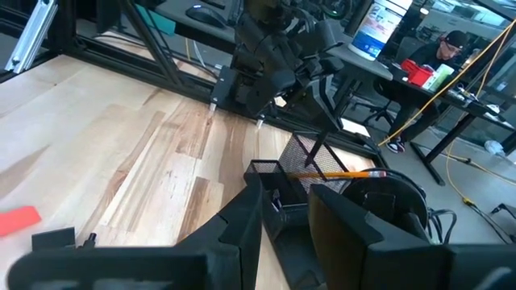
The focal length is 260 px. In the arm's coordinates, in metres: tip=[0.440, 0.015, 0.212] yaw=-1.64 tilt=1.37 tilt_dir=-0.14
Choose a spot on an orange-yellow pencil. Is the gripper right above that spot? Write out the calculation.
Orange-yellow pencil: pixel (339, 174)
Spot straight below the gripper: below the image
Offset right in the image ≈ 0.136 m
Offset up in the image ≈ 0.192 m
Image right, in the arm's axes = (cos(yaw), sin(yaw)) = (cos(-1.64), sin(-1.64)) = (-0.069, -0.998)
Image up, in the arm's axes = (-sin(yaw), cos(yaw)) = (0.998, -0.069)
Move = offset right · image right + offset up · image up = 0.136 · (-0.069, -0.998) + 0.192 · (0.998, -0.069) = (0.182, -0.149) m
New position = tip + move = (0.440, 0.015) + (0.182, -0.149) = (0.622, -0.134) m
Distance to move = √(0.182² + (-0.149)²) = 0.235 m
Lined up (within 0.02 m)? 0.235 ≥ 0.02, so no
